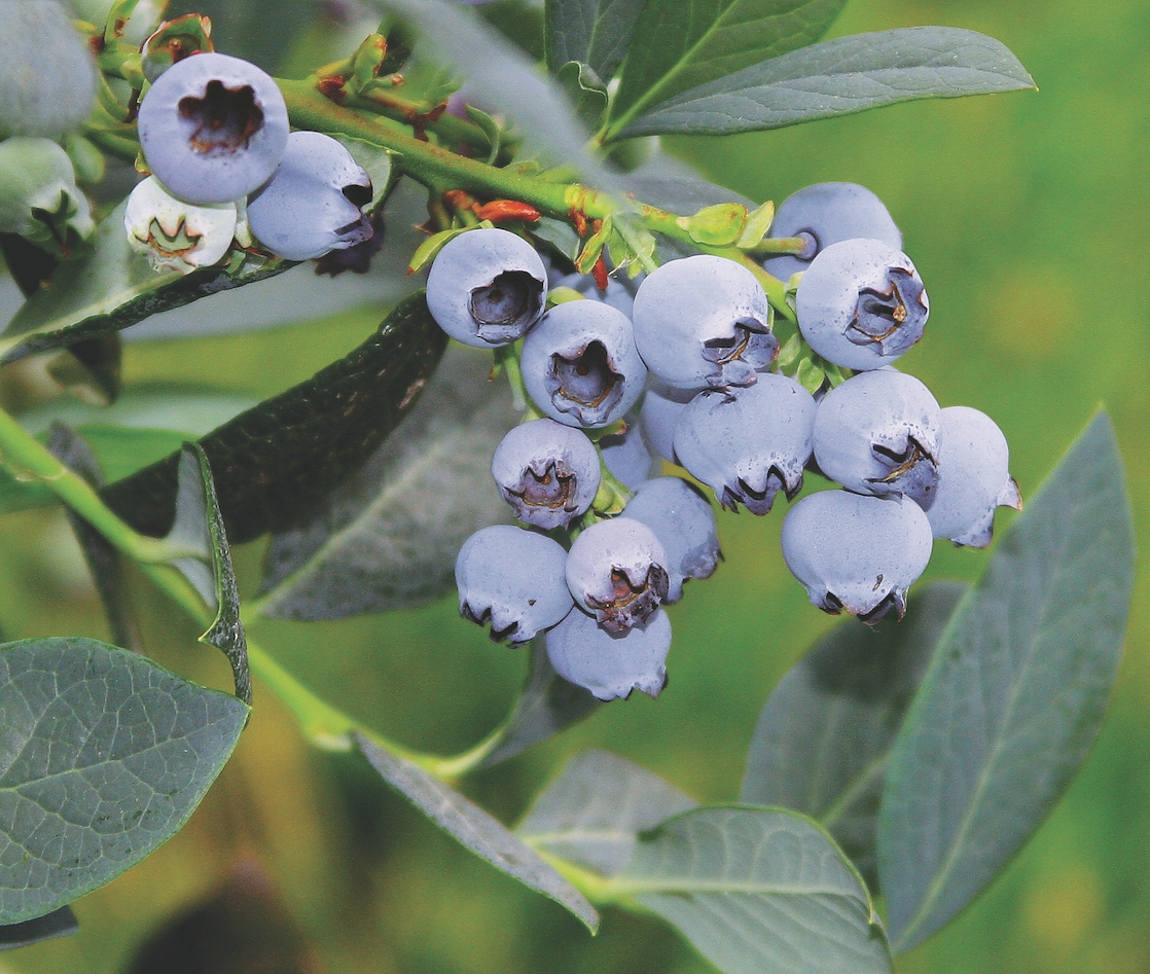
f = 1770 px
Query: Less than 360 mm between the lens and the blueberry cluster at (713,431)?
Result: yep
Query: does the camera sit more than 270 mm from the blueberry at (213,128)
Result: nope
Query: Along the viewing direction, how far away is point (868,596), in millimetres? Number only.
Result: 187
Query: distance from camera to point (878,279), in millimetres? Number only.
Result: 179
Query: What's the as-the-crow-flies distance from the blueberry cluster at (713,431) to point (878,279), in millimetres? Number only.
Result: 23
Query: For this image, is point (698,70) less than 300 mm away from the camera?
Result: yep
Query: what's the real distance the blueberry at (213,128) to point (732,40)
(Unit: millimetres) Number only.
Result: 69
